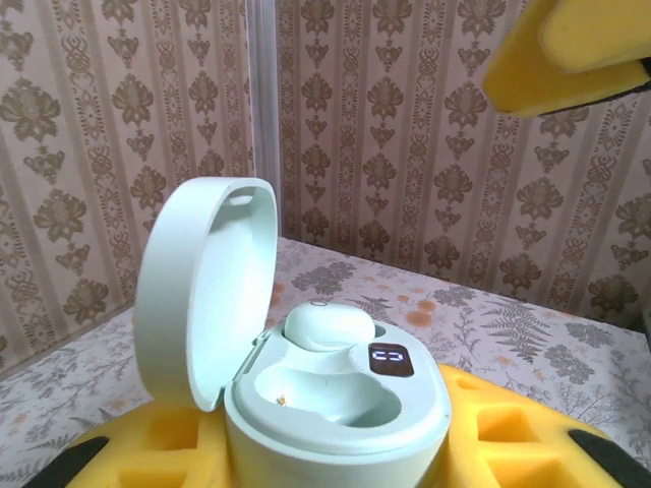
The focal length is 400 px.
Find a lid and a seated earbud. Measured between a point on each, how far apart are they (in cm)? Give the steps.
Lid: at (236, 219), depth ≈ 9.1 cm
Seated earbud: at (317, 325), depth ≈ 8.7 cm
Gap across the image ≈ 3.0 cm
Depth gap = 9.1 - 8.7 = 0.4 cm
Straight-line distance = sqrt(gap across the image^2 + depth gap^2) = sqrt(3.0^2 + 0.4^2) = 3.0 cm
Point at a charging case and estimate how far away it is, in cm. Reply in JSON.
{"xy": [351, 417], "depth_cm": 6.9}
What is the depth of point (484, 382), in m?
0.08
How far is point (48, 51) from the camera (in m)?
0.47
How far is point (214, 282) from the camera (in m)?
0.08
